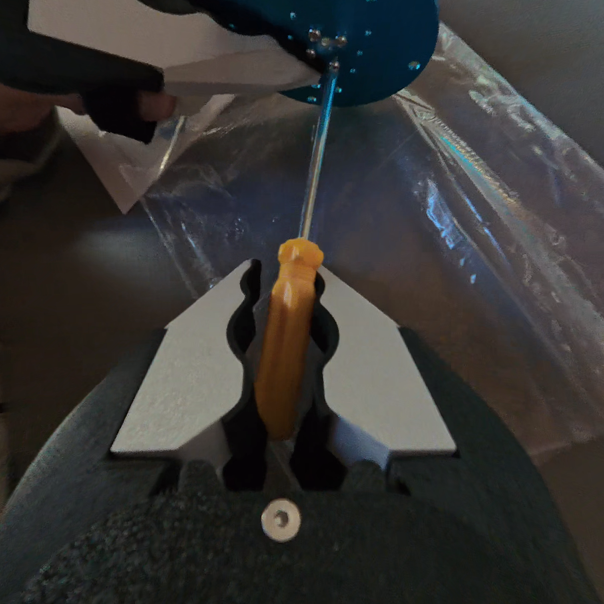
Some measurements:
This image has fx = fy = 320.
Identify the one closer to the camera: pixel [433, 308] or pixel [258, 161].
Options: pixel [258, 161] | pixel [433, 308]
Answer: pixel [433, 308]
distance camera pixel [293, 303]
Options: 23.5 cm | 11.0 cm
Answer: 11.0 cm
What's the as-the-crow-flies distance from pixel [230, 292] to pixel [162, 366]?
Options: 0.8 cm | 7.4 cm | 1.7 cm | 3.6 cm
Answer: 3.6 cm
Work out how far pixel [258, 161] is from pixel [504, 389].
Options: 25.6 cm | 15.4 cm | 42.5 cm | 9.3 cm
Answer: 15.4 cm
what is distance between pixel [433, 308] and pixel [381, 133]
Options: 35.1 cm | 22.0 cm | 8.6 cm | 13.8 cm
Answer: 8.6 cm
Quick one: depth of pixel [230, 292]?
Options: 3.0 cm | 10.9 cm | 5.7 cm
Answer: 10.9 cm
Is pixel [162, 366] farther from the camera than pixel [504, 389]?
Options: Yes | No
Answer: No
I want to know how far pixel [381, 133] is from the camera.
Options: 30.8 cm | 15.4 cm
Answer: 15.4 cm
